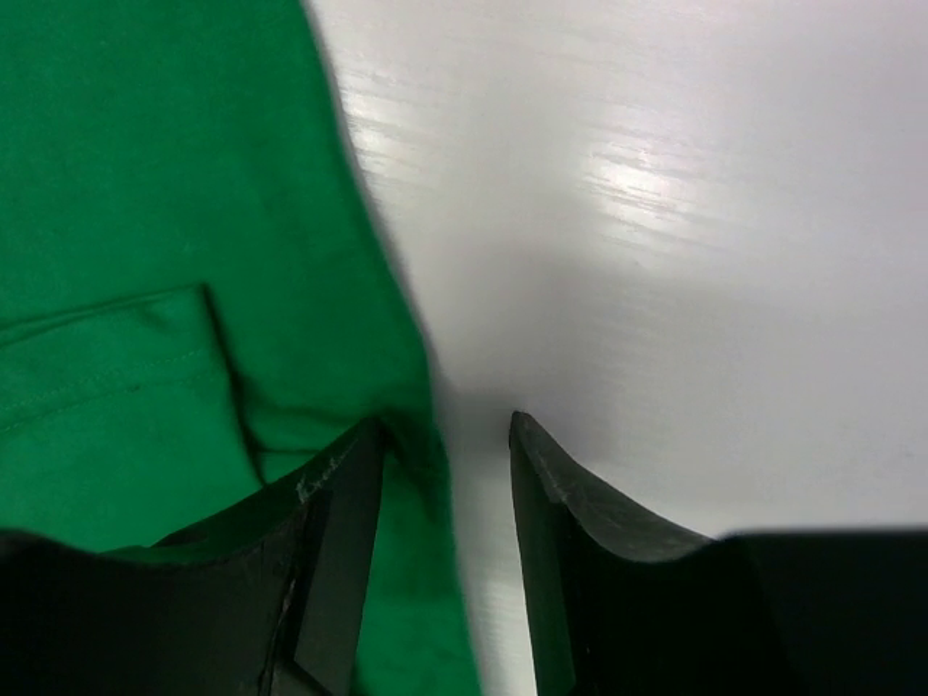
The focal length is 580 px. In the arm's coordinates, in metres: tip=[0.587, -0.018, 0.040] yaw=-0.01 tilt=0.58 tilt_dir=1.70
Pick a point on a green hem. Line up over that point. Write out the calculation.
Green hem: at (421, 479)
Where the gripper would land: (448, 419)
Error right in the picture ≈ -0.008 m
Error up in the picture ≈ -0.016 m
Picture right, in the arm's axes = (cos(yaw), sin(yaw)) = (cos(-0.01), sin(-0.01)) = (1.000, -0.010)
Picture up, in the arm's axes = (-sin(yaw), cos(yaw)) = (0.010, 1.000)
Move = error right × picture right + error up × picture up = -0.008 × (1.000, -0.010) + (-0.016) × (0.010, 1.000) = (-0.008, -0.016) m
New position = tip + move = (0.587, -0.018) + (-0.008, -0.016) = (0.579, -0.034) m
Length of the move = √((-0.008)² + (-0.016)²) = 0.018 m
Lined up before moving (within 0.02 m)? 0.018 < 0.02, so yes
